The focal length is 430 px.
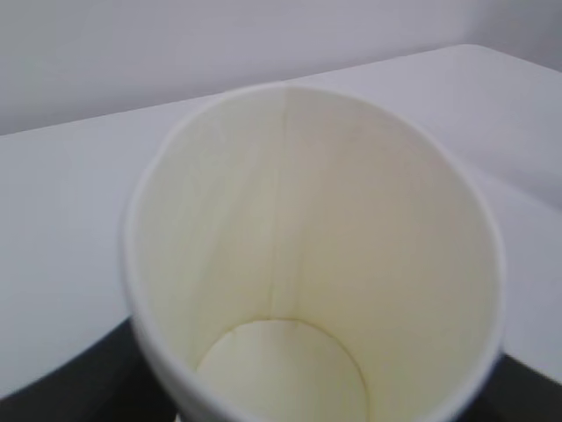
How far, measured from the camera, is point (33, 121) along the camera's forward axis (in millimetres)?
358

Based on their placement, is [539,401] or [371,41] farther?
[371,41]

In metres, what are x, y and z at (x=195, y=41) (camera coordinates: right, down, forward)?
(-0.080, -0.144, 0.404)

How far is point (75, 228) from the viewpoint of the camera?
0.832 feet

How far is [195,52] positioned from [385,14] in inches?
10.35

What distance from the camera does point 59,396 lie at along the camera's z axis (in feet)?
0.214

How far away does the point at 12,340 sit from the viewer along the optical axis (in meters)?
0.192

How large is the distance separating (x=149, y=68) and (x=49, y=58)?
8.2cm

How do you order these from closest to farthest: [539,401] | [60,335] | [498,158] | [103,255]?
1. [539,401]
2. [60,335]
3. [103,255]
4. [498,158]

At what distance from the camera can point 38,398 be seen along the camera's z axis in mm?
64

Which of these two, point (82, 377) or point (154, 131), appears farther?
point (154, 131)

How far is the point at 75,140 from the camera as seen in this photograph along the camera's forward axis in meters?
0.329

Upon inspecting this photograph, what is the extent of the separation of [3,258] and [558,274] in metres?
0.319

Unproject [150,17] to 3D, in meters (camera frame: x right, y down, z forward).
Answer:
(-0.109, -0.150, 0.364)

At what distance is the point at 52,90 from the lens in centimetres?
35.2

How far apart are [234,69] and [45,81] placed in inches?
7.00

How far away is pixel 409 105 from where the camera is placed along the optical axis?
0.453 metres

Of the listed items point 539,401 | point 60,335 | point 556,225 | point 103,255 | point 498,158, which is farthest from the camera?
point 498,158

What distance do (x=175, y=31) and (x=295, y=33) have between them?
14.2cm

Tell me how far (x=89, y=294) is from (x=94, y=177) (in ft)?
0.344

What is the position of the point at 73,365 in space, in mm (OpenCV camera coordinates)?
(-35, 28, 73)

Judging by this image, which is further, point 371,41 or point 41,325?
point 371,41

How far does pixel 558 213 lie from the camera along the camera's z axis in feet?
1.056
